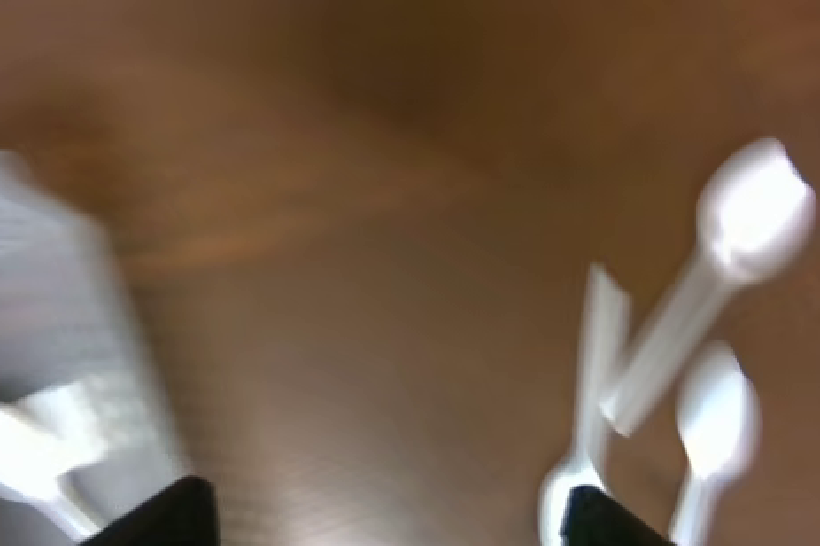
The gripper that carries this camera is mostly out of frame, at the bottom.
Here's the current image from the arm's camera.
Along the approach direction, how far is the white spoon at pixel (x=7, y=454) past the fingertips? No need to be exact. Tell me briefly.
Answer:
That'd be 166 millimeters.
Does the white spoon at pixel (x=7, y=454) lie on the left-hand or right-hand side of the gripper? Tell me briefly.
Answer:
The white spoon at pixel (x=7, y=454)? left.
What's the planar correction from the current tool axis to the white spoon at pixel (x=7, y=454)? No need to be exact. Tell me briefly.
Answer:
You'd move 197 millimeters left and 117 millimeters down.
